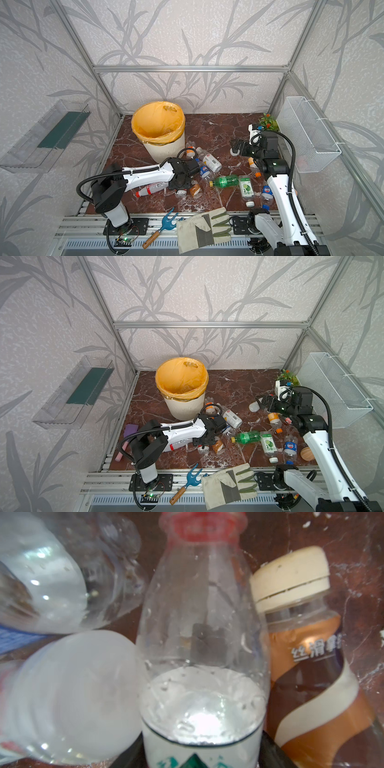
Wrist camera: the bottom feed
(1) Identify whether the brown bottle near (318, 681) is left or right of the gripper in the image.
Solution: right
